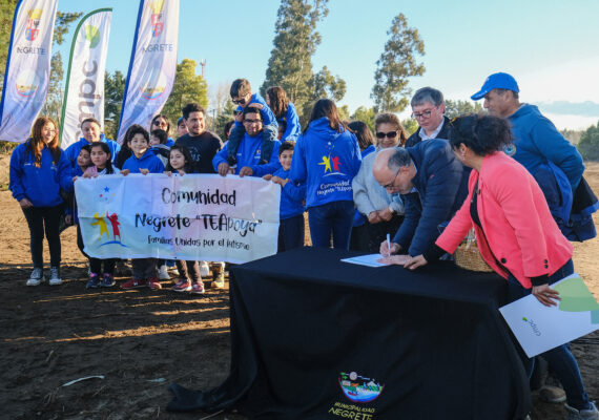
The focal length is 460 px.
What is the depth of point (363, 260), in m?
3.004
